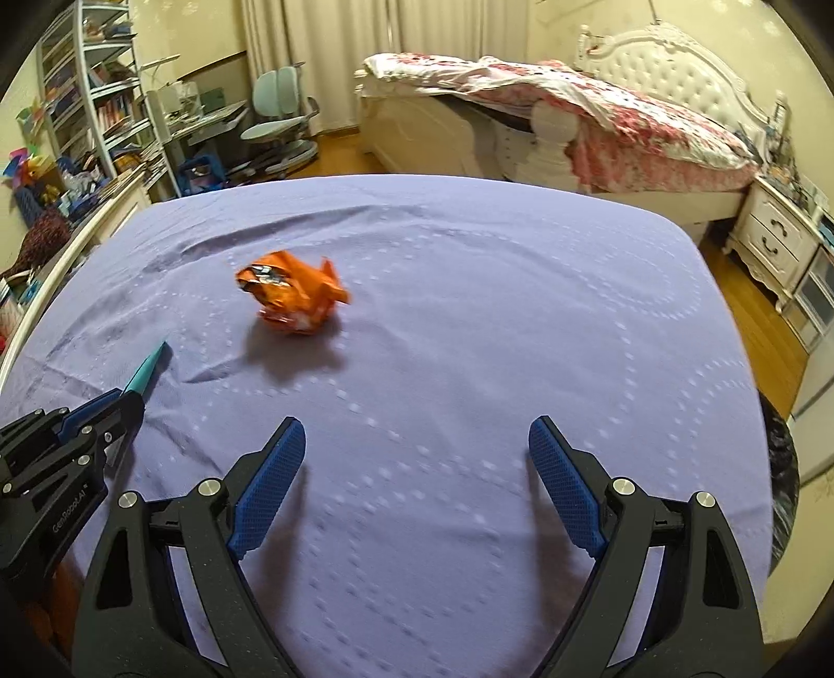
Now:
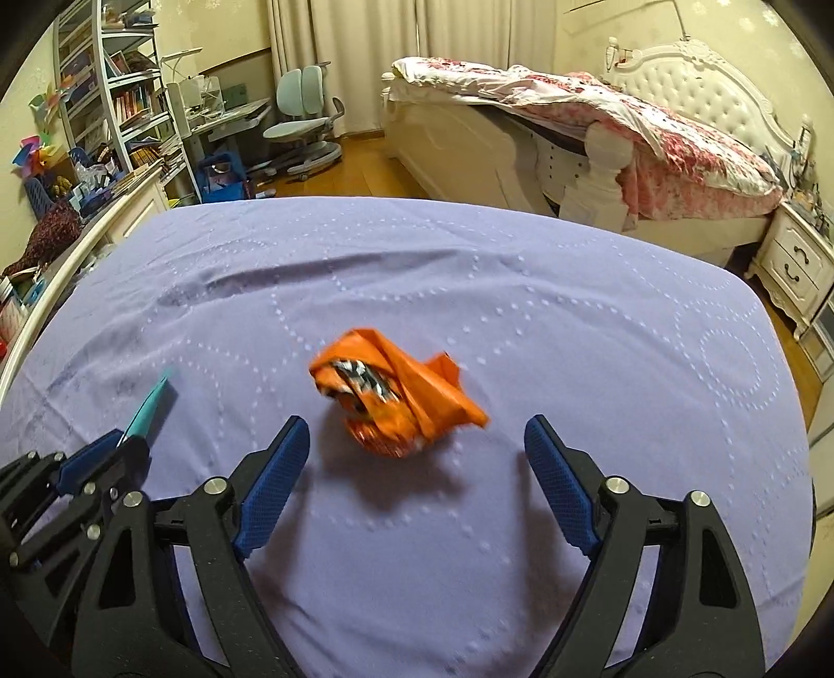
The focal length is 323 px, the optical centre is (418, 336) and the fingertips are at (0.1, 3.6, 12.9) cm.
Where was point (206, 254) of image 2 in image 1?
[182, 233]
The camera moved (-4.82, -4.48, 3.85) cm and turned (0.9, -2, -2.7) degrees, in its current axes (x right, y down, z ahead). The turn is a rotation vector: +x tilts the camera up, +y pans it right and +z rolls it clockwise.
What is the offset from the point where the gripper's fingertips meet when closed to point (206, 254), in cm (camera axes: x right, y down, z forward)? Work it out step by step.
In image 1: (182, 233)
Lens distortion: too large to triangulate
Depth by eye ≈ 23.4 cm
Right of the camera ≈ -18.8 cm
Down from the camera ≈ -7.3 cm
From the fingertips = (right, down, depth) - fingertips = (-18.8, -7.3, 23.4) - (0.1, 3.6, 12.9) = (-18.9, -10.9, 10.5) cm
Would the fingertips close on that exact spot? no
